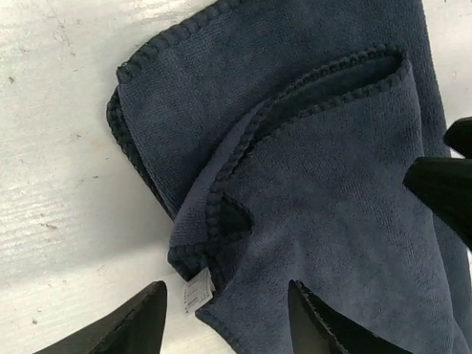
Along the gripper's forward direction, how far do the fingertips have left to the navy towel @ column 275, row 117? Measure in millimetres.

~58 mm.

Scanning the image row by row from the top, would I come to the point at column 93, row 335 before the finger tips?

No.

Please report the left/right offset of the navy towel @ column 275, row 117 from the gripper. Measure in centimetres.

2.0 cm to the right.

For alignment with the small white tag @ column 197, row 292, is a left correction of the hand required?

Yes.

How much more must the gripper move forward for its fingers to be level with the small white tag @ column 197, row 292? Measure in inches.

~0.3 in.

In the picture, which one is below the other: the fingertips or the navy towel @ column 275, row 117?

The fingertips.

